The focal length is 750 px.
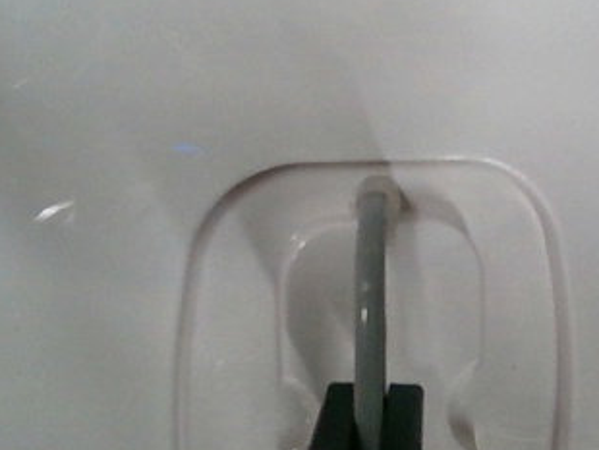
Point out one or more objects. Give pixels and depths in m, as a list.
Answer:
- lid (49,85): 0.174 m

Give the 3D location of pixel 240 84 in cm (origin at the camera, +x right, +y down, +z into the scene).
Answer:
(-1.3, -3.3, 17.6)

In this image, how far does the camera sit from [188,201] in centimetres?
18.2

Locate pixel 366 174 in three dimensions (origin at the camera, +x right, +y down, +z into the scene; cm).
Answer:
(1.7, -1.2, 18.4)

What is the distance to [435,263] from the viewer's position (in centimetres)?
18.8

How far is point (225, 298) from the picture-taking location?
0.185m

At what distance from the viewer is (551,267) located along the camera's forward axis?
0.188 m

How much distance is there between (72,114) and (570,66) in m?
0.119

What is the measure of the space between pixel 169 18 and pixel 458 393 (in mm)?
115

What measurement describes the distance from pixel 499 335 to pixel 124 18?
11.8 centimetres

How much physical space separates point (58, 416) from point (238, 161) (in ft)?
0.230

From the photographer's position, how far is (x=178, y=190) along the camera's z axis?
181 mm

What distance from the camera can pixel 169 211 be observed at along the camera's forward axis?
182 millimetres

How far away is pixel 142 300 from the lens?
0.184 meters

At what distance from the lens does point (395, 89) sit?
179mm
